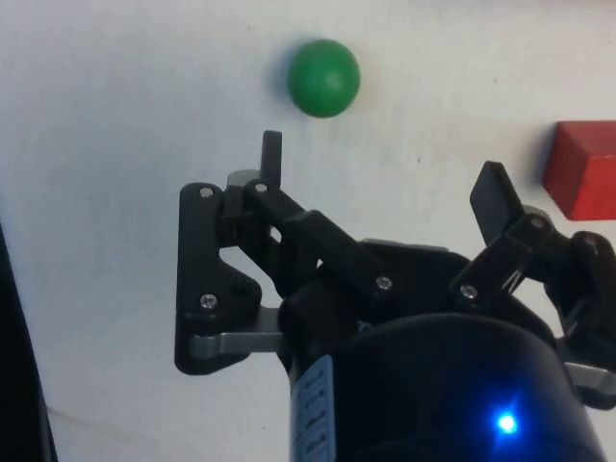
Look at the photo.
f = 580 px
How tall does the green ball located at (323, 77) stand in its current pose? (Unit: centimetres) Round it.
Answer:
Its top is 4 cm up.
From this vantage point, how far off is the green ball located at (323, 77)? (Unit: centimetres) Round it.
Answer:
Approximately 33 cm.
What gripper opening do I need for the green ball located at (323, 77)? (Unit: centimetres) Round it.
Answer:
I'd estimate 4 cm.
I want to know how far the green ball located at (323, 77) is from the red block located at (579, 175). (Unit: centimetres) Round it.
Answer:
Looks like 17 cm.
